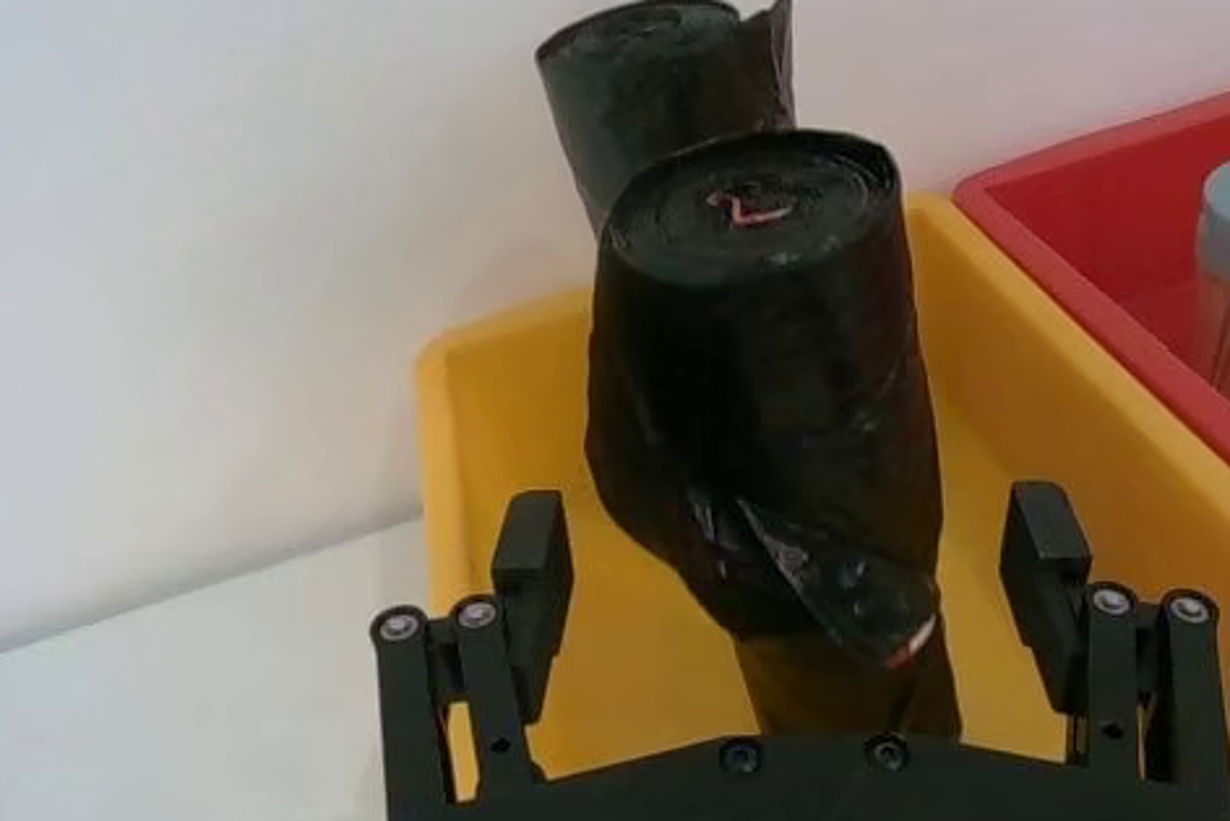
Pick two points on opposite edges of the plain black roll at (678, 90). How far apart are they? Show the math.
Physical size ≈ 5.9 cm
Endpoints: (561, 135), (790, 49)
Size in the image = √((790 - 561)² + (135 - 49)²) = 245 px
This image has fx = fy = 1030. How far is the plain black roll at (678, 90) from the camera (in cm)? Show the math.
Distance = focal length × physical size / size in the image = 1030 × 5.9 / 245 = 24.8 cm
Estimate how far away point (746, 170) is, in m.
0.173
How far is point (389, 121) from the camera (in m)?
0.283
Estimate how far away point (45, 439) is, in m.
0.301
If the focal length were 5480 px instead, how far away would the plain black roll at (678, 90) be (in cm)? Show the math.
Distance = focal length × physical size / size in the image = 5480 × 5.9 / 245 = 132.0 cm
